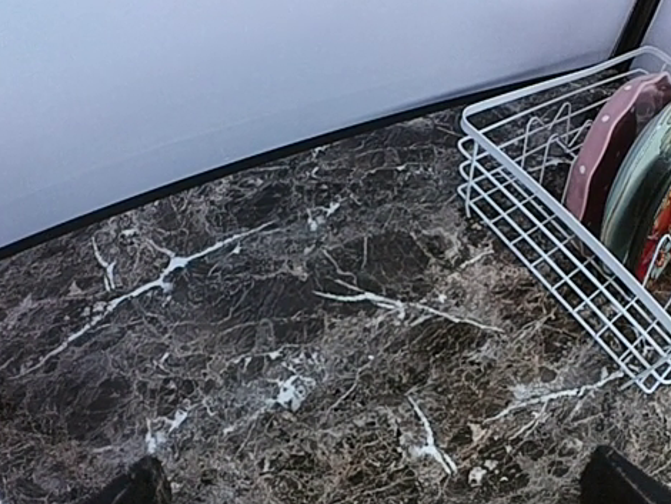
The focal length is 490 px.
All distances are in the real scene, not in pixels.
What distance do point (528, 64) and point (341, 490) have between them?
62.8 cm

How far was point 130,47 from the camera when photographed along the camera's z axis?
1.254ft

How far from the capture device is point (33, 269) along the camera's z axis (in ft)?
1.40

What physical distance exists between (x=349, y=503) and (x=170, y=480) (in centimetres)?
13.4

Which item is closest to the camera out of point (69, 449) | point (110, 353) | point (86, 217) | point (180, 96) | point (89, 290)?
point (69, 449)

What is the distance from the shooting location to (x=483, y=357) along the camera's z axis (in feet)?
1.31

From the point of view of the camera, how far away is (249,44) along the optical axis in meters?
0.44

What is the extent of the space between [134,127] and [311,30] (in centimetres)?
20.2

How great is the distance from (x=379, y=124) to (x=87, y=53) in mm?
338

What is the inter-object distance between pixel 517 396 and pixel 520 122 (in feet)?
1.21

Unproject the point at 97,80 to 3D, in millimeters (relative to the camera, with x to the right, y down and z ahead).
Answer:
(-217, -151, 389)

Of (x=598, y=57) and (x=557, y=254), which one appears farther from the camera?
(x=598, y=57)

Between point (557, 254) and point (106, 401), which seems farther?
point (557, 254)

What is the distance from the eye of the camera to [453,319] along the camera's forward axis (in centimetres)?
42.0

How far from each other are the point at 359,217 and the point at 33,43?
1.132ft

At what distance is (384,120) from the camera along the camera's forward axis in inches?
23.00

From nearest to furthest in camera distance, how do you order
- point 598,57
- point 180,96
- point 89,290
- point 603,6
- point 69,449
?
1. point 69,449
2. point 89,290
3. point 180,96
4. point 603,6
5. point 598,57

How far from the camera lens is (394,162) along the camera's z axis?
1.743 ft

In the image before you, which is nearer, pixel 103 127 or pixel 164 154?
pixel 103 127

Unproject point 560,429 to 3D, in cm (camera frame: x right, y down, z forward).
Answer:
(18.4, 14.9, 36.0)

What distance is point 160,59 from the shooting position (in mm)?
406

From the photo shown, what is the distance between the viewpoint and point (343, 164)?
1.725ft

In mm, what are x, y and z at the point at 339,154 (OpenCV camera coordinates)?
(4, -107, 533)
